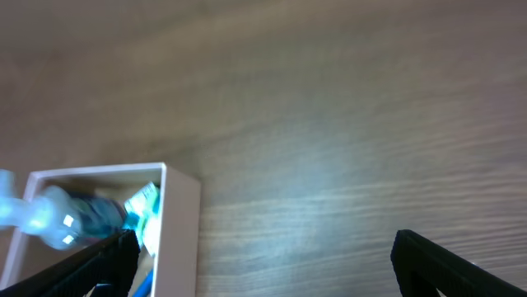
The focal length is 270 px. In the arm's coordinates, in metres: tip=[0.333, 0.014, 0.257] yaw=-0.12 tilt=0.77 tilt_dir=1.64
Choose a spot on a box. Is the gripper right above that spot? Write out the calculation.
Box: pixel (114, 181)
Spot straight below the gripper: (297, 240)
Offset right in the picture ~ -0.255 m
Offset up in the picture ~ 0.076 m
Picture right, in the arm's axes = (cos(yaw), sin(yaw)) = (cos(-0.12), sin(-0.12)) = (0.993, -0.120)
Picture up, in the arm's axes = (-sin(yaw), cos(yaw)) = (0.120, 0.993)
Move = offset right * picture right + offset up * picture up = -0.255 * (0.993, -0.120) + 0.076 * (0.120, 0.993) = (-0.244, 0.106) m
Target = tip + move = (0.333, 0.014) + (-0.244, 0.106) = (0.089, 0.120) m
Length of the move = sqrt((-0.244)**2 + 0.106**2) = 0.266 m
Lined up (within 0.02 m)? 0.266 >= 0.02, so no
